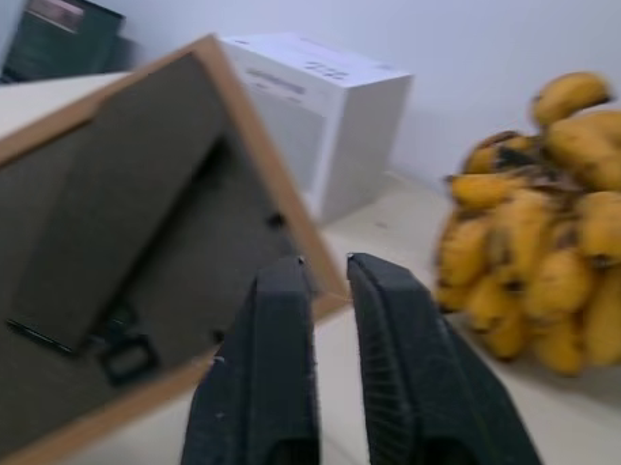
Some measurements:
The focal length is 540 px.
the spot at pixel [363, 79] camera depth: 0.570 m
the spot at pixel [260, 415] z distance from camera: 0.061 m
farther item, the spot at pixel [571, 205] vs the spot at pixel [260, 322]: the spot at pixel [571, 205]
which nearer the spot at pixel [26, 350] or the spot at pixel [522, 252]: the spot at pixel [26, 350]
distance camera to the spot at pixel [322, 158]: 0.559 m
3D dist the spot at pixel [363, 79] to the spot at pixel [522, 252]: 0.272 m
